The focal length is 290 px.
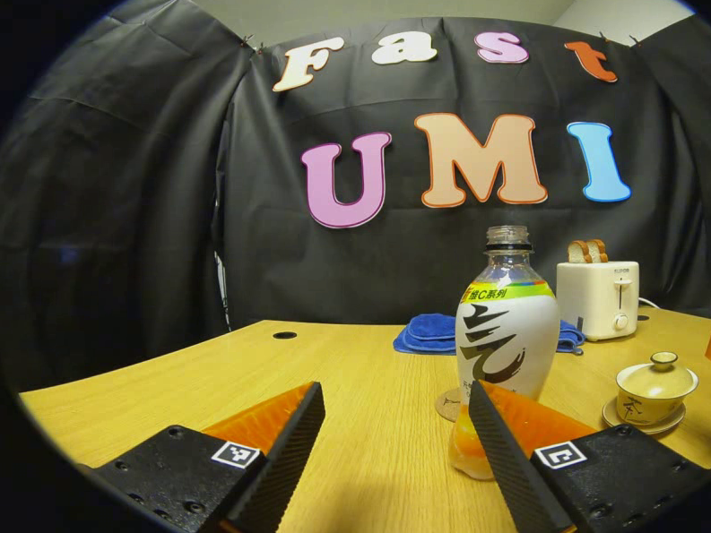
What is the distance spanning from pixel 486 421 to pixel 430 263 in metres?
0.638

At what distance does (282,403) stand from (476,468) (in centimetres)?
14.6

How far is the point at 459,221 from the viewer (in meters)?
0.701

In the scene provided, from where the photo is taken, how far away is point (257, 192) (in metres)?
0.839

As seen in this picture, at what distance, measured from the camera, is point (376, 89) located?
0.733m

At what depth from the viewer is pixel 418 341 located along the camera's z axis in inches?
19.53

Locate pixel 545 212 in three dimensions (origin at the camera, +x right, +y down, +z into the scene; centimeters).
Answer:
(51.9, -17.0, 65.2)

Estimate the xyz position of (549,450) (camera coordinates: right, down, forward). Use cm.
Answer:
(5.9, 7.0, 5.8)

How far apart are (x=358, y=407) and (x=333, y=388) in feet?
0.212

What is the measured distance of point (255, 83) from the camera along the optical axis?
846 millimetres

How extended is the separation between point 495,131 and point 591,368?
72.7 centimetres

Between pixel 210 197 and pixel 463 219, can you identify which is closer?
pixel 463 219

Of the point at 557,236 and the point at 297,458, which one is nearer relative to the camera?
the point at 297,458

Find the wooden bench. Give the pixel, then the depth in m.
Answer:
[185,381], 0.347 m

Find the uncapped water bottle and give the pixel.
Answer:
[506, 336]

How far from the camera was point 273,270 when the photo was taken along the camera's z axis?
0.831 m

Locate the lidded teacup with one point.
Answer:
[654, 388]

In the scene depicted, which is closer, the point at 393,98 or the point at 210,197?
the point at 393,98

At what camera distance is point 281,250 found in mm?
825

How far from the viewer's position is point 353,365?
1.448ft
